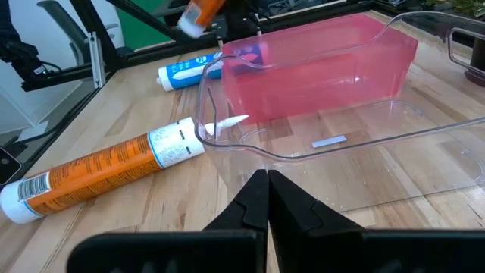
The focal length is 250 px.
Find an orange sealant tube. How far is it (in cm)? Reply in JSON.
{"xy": [41, 194], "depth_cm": 25.5}
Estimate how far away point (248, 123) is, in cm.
34.6
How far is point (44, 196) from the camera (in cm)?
25.6
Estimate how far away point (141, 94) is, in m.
0.519
